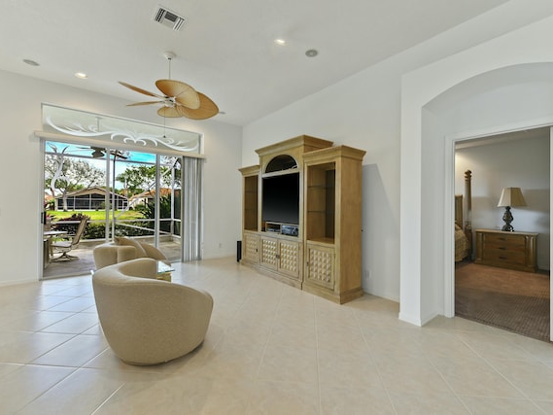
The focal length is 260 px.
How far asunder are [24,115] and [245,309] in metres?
4.77

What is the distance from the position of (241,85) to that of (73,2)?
2314 mm

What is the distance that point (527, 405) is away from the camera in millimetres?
1658

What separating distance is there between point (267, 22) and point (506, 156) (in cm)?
608

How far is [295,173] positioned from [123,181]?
3636 millimetres

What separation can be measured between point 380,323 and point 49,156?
5.89 metres

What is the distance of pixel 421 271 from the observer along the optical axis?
9.46 feet

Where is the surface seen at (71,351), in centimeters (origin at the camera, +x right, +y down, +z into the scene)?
(-182, 128, 235)

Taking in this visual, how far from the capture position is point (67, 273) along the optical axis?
482 centimetres

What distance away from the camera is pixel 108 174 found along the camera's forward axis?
5180 millimetres

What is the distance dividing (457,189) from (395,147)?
418cm

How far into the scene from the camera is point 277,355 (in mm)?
2264

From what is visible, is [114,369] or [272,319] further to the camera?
[272,319]

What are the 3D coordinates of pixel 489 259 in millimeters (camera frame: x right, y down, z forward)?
(4658, 1123, 5555)

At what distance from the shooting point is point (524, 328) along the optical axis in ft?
8.90

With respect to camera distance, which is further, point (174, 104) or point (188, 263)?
point (188, 263)

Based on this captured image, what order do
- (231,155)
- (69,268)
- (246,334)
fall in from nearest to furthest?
(246,334) < (69,268) < (231,155)

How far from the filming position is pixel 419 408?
165 cm

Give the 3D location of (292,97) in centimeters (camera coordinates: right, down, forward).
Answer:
(31, -211, 497)

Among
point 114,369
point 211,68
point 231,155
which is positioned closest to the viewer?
point 114,369

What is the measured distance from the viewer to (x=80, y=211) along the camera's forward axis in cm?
519

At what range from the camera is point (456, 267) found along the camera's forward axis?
17.7 feet

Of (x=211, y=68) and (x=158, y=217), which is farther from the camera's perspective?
(x=158, y=217)
